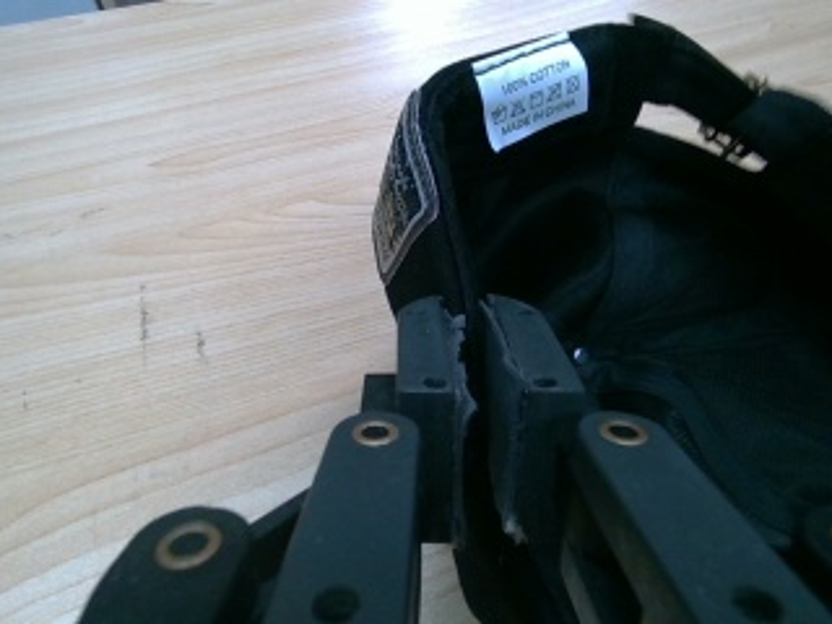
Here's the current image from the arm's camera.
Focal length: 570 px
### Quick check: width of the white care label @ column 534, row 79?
Close to 0.024 metres.

